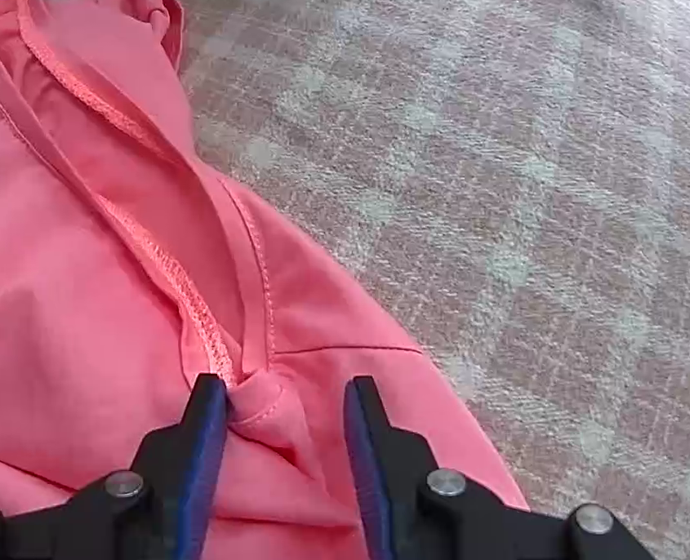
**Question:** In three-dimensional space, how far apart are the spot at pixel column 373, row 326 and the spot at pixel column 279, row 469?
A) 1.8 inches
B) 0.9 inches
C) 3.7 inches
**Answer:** A)

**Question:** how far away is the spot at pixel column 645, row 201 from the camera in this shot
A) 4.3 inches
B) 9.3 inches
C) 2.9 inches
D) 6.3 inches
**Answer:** D)

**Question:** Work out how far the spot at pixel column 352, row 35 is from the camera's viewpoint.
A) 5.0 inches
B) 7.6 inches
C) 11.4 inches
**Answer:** B)

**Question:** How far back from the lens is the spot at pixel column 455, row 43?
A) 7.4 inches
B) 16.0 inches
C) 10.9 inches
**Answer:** A)

